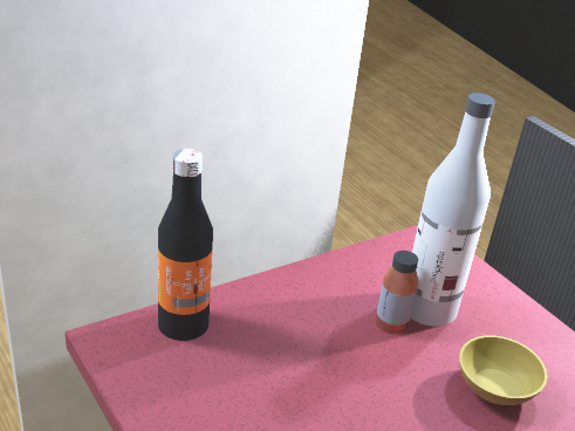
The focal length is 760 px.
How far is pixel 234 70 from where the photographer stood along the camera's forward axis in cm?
115.0

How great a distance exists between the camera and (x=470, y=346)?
0.90 m

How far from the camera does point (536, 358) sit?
2.889ft

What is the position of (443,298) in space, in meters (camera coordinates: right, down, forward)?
(0.195, 0.103, 0.943)

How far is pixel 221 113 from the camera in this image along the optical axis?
3.860 feet

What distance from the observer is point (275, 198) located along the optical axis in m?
1.33

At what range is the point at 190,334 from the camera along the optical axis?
2.967 ft

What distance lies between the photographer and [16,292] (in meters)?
1.15

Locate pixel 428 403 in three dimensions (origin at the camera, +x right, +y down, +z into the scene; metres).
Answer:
(0.159, 0.213, 0.854)

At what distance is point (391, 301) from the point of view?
924 mm

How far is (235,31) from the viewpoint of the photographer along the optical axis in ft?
3.66
